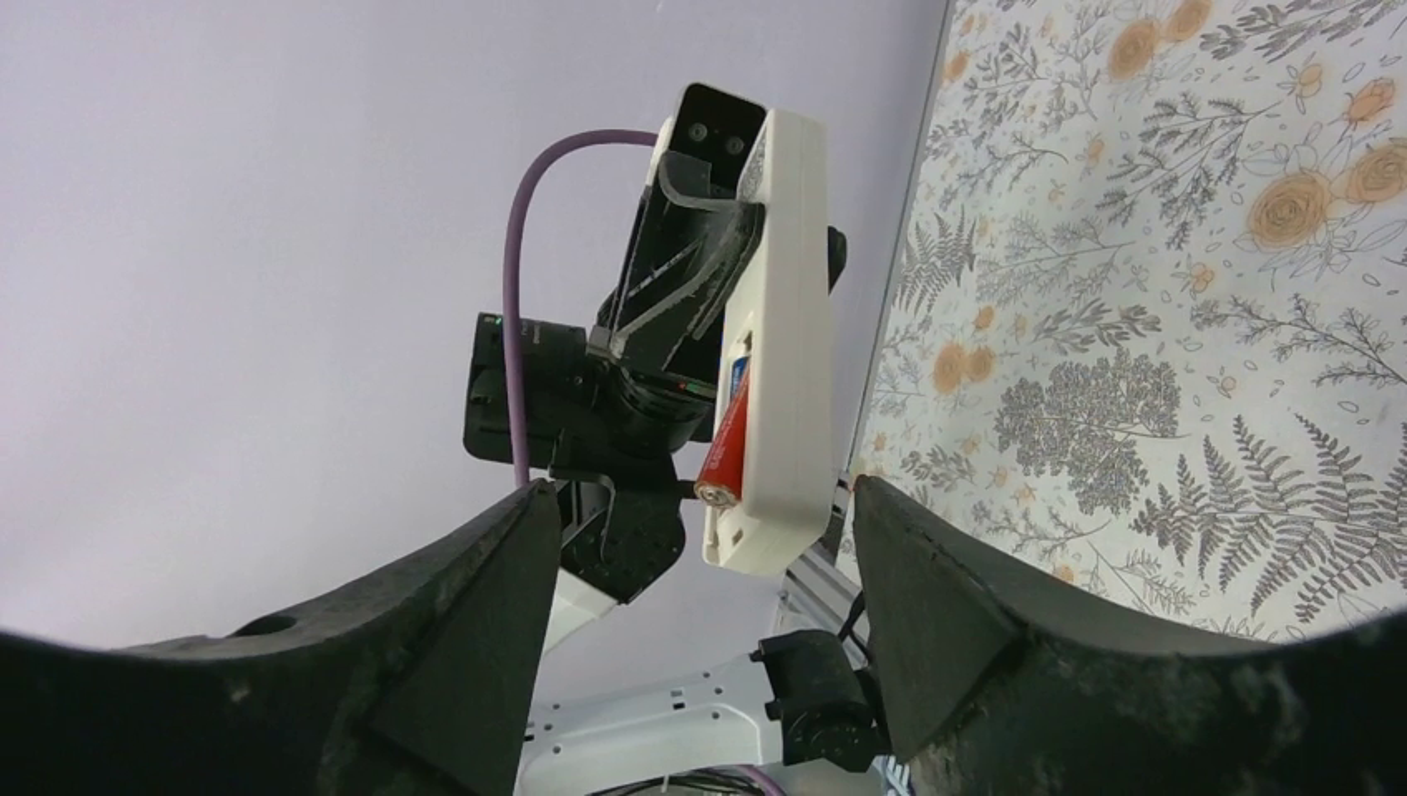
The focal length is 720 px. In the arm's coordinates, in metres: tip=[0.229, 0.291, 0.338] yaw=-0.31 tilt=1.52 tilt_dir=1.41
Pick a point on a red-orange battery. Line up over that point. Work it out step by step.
Red-orange battery: pixel (720, 476)
Going straight down, the gripper lands at: (766, 502)
Error right in the image ≈ -0.008 m
Error up in the image ≈ 0.009 m
Image right, in the arm's axes = (cos(yaw), sin(yaw)) = (cos(-0.31), sin(-0.31)) = (0.952, -0.305)
Image up, in the arm's axes = (-sin(yaw), cos(yaw)) = (0.305, 0.952)
Move = error right × image right + error up × image up = -0.008 × (0.952, -0.305) + 0.009 × (0.305, 0.952) = (-0.005, 0.011) m
Target = tip + move = (0.229, 0.291) + (-0.005, 0.011) = (0.224, 0.302) m
Length of the move = √((-0.005)² + 0.011²) = 0.012 m
Lined up to begin with (within 0.02 m)? 0.012 < 0.02, so yes
